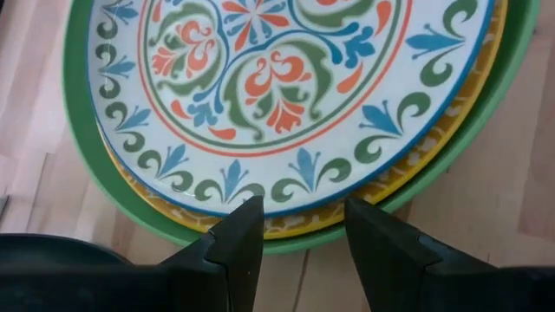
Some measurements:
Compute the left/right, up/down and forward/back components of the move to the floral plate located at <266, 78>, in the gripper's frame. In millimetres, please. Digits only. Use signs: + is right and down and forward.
[-17, -46, 40]

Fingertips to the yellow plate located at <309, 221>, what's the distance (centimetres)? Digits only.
0.6

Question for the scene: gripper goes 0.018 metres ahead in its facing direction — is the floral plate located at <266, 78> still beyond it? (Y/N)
Y

